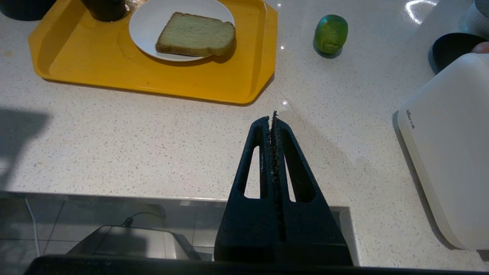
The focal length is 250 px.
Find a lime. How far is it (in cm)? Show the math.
Position in the image: (331, 29)
Opposite edges: (326, 53), (335, 15)
Apparent size = √((335 - 326)² + (53 - 15)²) = 39 px
Actual size ≈ 7.2 cm
Depth = focal length · actual size / apparent size = 250 · 7.2 / 39 = 46.2 cm
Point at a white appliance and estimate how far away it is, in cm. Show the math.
Position in the image: (444, 115)
Opposite edges: (443, 69), (443, 235)
Apparent size = 235 - 69 = 166 px
Actual size ≈ 22.6 cm
Depth = focal length · actual size / apparent size = 250 · 22.6 / 166 = 34.0 cm
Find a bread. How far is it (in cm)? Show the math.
Position in the image: (196, 35)
Opposite edges: (162, 31), (234, 38)
Apparent size = √((234 - 162)² + (38 - 31)²) = 72 px
Actual size ≈ 13.6 cm
Depth = focal length · actual size / apparent size = 250 · 13.6 / 72 = 47.2 cm
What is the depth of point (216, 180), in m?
0.361
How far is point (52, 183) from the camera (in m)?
0.337
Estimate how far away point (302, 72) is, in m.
0.477
